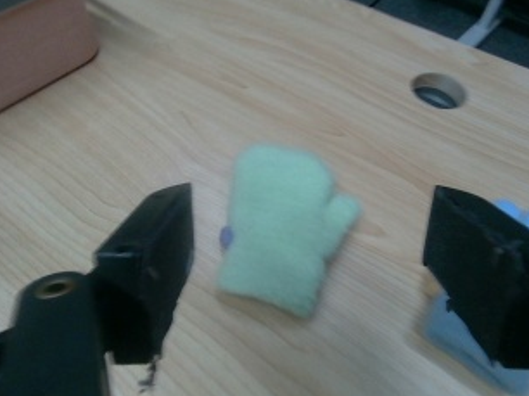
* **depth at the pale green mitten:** 234 mm
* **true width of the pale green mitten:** 74 mm
